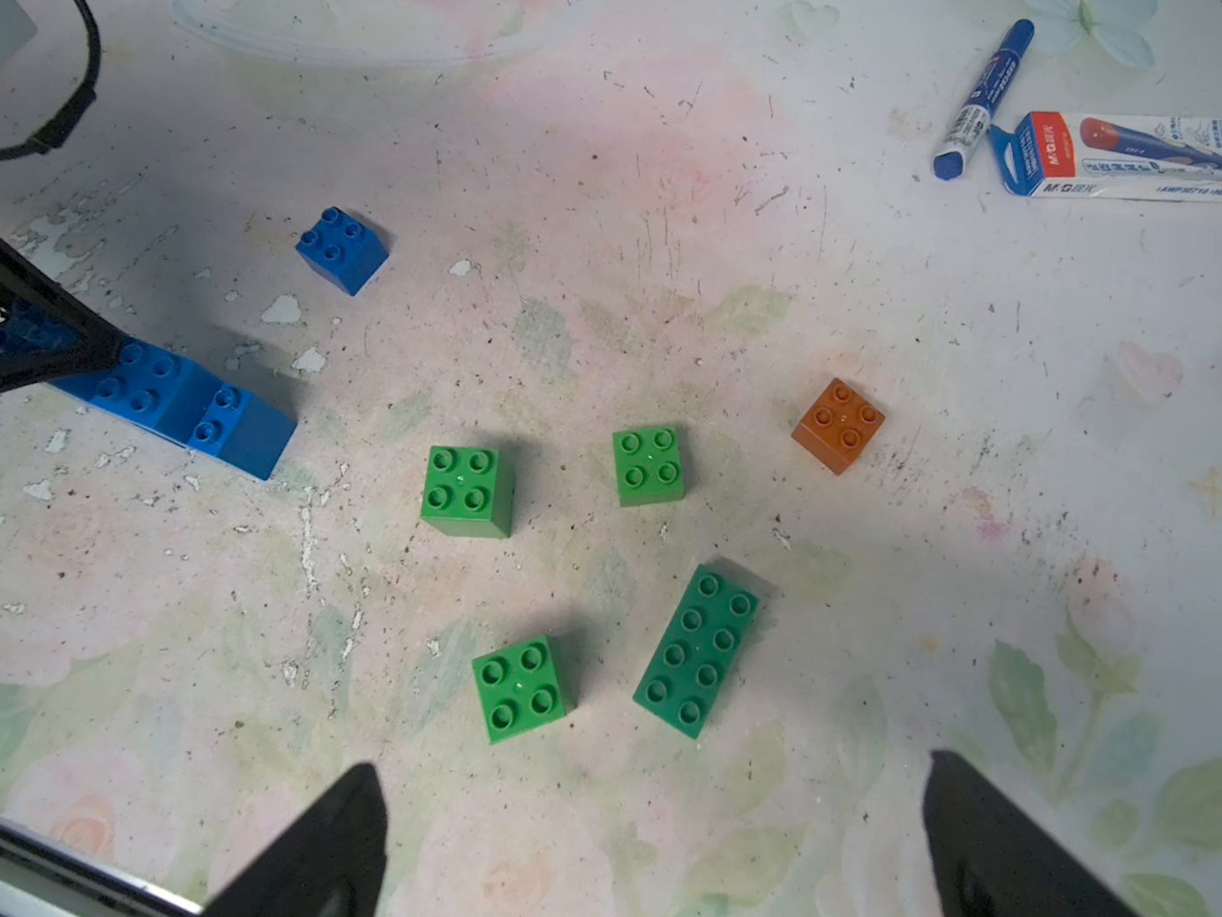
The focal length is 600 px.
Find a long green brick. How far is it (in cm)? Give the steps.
Pixel: (699, 650)
Edge pixels: (664, 634), (731, 668)
Apparent span = sqrt((731 - 664)^2 + (668 - 634)^2) = 75 px
Physical span: about 3.2 cm
Depth = focal length * physical span / apparent span = 600 * 3.2 / 75 = 25.6 cm
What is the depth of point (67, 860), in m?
0.26
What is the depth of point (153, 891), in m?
0.25
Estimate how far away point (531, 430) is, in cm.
31.3
